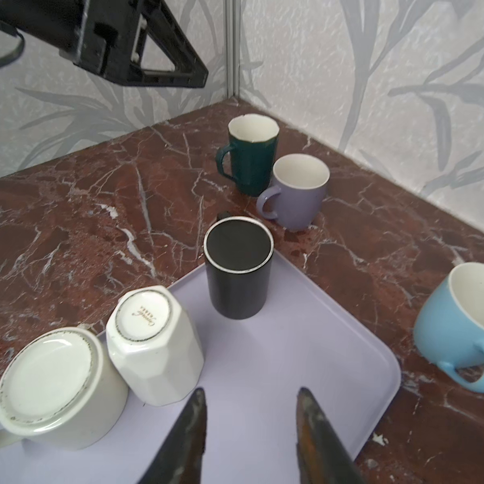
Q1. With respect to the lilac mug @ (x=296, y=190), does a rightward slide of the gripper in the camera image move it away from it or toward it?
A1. Toward it.

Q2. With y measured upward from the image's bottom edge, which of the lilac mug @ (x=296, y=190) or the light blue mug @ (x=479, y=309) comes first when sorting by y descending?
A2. The lilac mug.

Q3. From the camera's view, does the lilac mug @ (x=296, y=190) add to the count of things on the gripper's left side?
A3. No.

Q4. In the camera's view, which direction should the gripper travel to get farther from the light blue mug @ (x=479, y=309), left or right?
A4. Left.

